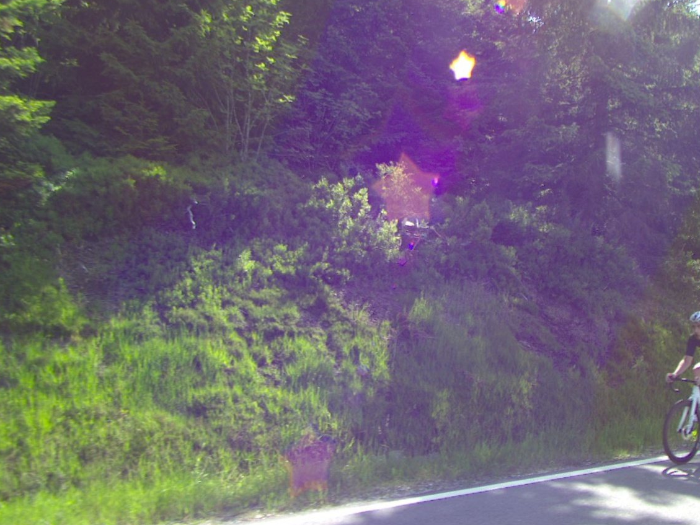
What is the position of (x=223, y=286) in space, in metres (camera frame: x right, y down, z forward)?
(-1.77, 0.33, 8.67)

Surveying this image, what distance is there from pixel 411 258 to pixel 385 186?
2.15 m

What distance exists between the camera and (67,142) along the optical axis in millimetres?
10720

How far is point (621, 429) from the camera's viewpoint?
7.43 meters

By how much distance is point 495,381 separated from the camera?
29.1 feet

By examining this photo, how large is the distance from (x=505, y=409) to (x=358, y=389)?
2.25m

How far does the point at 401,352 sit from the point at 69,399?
4.32 metres

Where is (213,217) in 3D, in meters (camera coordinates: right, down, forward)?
(-2.08, -0.65, 9.58)

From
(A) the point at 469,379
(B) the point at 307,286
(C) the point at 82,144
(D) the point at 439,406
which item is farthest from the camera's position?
(C) the point at 82,144

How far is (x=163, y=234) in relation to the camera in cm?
891

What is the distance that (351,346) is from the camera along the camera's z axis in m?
8.53

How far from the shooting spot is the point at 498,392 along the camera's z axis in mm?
8731

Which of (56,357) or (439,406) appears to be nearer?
(56,357)

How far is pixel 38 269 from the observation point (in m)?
7.70

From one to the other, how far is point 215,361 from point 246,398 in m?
0.63

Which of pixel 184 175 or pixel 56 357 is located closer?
pixel 56 357

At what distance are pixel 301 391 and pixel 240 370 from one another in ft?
2.57

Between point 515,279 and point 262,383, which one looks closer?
point 262,383

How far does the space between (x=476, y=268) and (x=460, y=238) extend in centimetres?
62

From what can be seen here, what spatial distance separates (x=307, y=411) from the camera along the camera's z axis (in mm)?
7278

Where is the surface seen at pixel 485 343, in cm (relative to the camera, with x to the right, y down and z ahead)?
(217, 124, 957)

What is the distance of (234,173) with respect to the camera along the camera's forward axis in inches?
426

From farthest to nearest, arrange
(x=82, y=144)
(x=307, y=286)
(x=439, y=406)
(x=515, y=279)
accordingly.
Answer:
(x=515, y=279) > (x=82, y=144) > (x=307, y=286) > (x=439, y=406)
